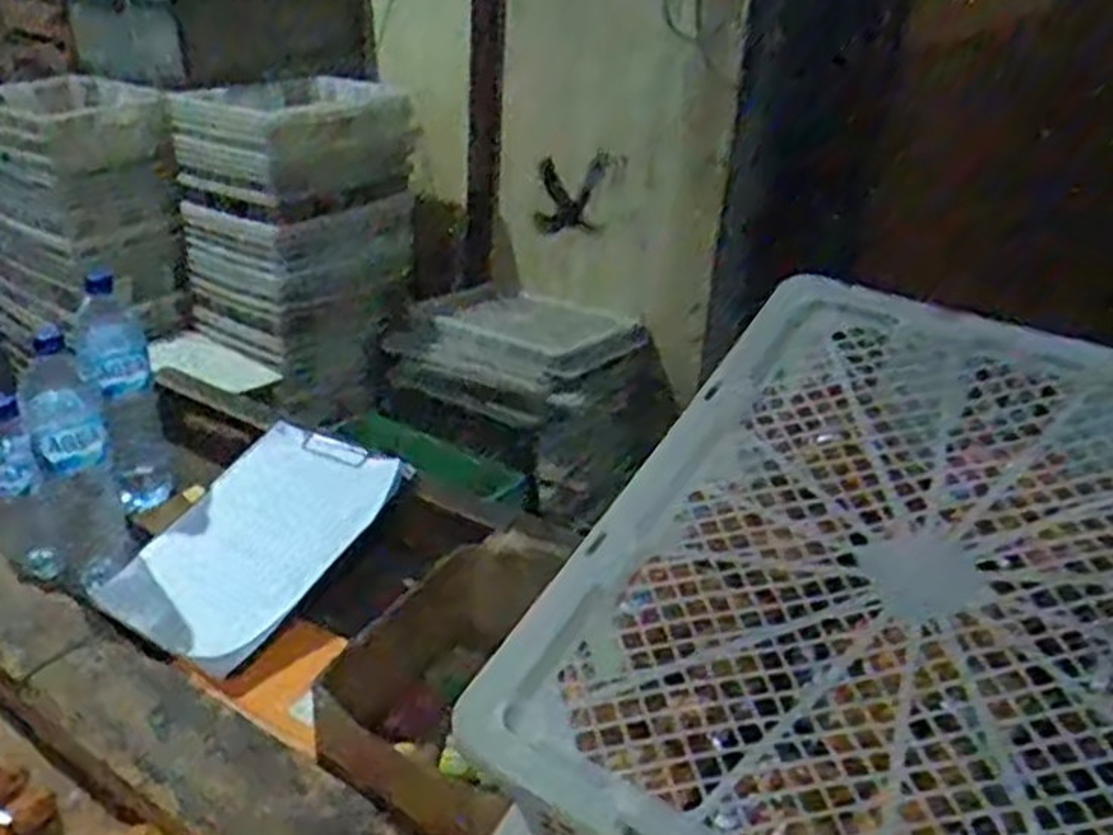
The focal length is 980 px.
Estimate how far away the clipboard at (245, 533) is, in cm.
112.9
